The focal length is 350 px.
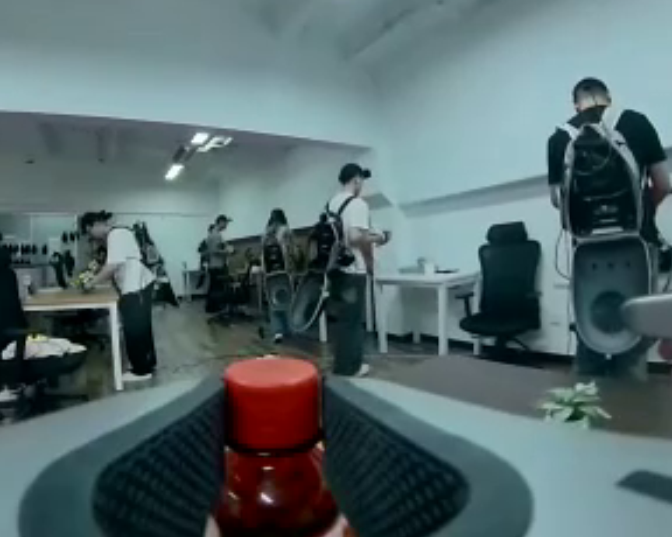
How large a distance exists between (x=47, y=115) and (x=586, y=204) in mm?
3331

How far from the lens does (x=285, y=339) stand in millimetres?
4227

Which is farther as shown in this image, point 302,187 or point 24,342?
point 302,187

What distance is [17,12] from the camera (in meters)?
1.573

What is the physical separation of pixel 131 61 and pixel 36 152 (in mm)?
3173

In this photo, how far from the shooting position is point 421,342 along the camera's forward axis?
3844 millimetres

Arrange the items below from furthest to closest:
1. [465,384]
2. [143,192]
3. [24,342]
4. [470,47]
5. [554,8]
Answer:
[143,192] → [470,47] → [554,8] → [24,342] → [465,384]

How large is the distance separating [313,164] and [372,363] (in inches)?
114.16

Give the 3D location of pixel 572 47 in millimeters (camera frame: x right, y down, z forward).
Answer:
(1847, -1541, 2132)

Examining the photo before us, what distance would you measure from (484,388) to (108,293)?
2.912m

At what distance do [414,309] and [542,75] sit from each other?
2.516 meters

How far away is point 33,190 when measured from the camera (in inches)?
151.44

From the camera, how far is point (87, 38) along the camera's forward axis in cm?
195.8

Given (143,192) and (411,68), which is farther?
(143,192)

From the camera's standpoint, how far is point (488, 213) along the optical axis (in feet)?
10.092

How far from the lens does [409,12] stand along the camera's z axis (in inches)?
107.39

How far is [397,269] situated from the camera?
391.4 centimetres

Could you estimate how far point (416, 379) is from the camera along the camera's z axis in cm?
81.6

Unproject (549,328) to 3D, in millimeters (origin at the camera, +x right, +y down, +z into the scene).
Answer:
(1714, 511, 2733)

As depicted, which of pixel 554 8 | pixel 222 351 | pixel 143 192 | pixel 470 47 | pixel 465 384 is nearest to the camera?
pixel 465 384

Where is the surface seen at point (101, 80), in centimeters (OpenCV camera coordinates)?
(-178.9, -142.3, 207.7)

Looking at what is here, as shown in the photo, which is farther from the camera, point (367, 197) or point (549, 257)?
point (367, 197)

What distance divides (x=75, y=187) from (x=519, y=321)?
5.588 metres
